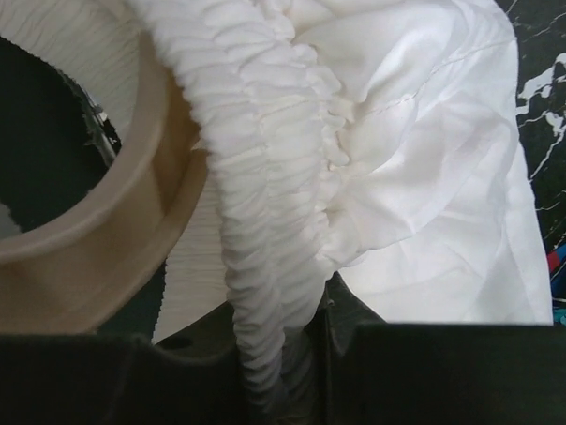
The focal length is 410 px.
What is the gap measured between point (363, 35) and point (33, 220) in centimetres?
17.7

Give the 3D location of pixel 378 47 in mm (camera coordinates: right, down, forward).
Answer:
(33, -57, 138)

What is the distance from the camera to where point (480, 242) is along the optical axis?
21.3 centimetres

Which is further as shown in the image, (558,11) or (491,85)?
(558,11)

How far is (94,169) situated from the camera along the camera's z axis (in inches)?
8.15

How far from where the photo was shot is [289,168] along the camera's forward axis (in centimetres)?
9.1

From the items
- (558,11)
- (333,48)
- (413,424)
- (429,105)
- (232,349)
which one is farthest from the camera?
(558,11)

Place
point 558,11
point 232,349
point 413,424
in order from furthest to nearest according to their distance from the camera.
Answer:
point 558,11
point 232,349
point 413,424

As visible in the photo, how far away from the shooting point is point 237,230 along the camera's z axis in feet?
0.265

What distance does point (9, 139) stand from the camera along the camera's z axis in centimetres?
19.6

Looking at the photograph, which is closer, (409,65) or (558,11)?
(409,65)

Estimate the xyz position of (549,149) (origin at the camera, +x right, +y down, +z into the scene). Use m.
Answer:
(0.186, -0.044, 0.267)

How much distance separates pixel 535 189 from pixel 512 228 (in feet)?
0.154

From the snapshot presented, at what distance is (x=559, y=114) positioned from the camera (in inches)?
10.29

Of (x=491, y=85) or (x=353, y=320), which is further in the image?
(x=491, y=85)

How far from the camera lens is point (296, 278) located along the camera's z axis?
0.089m

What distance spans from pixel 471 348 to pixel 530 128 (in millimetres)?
280

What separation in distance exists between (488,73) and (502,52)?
14 millimetres

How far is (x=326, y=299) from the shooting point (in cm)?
10.0

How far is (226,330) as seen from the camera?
8.3cm

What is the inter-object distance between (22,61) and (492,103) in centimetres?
22.1

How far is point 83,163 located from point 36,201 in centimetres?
2.9

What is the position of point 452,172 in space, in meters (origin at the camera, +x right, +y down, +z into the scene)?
(0.076, -0.018, 0.177)
